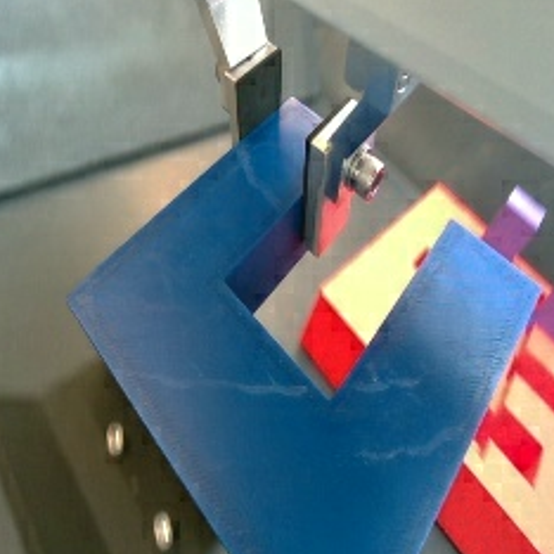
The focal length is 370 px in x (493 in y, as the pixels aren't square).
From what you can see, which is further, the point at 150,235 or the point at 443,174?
the point at 443,174

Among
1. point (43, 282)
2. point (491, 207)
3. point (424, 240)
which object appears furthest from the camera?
point (491, 207)

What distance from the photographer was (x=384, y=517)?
0.09m

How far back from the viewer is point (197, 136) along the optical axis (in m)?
0.42

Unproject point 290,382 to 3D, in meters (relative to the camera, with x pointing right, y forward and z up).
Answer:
(0.004, 0.101, -0.022)

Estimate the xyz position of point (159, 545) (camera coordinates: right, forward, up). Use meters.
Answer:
(-0.064, 0.201, -0.111)

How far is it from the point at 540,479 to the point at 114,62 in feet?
1.43

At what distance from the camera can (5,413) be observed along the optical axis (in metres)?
0.19

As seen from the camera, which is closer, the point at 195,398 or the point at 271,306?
the point at 195,398

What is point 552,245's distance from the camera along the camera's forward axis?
0.43 m

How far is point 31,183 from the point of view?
307mm

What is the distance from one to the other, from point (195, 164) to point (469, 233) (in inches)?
12.68

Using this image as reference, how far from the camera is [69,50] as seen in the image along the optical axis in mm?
328

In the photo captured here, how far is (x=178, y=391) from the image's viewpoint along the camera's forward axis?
0.325ft

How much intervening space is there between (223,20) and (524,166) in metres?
0.44

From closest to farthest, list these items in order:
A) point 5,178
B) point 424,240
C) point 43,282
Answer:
point 43,282, point 5,178, point 424,240

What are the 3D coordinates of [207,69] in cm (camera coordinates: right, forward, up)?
(-8.2, 42.8, 18.2)

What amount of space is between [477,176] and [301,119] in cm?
40.3

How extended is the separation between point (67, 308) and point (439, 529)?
0.971 ft

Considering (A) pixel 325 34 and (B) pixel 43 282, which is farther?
(A) pixel 325 34

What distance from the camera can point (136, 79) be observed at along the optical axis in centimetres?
36.9

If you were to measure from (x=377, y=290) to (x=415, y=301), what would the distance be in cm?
19.0

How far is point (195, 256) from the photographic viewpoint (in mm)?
119
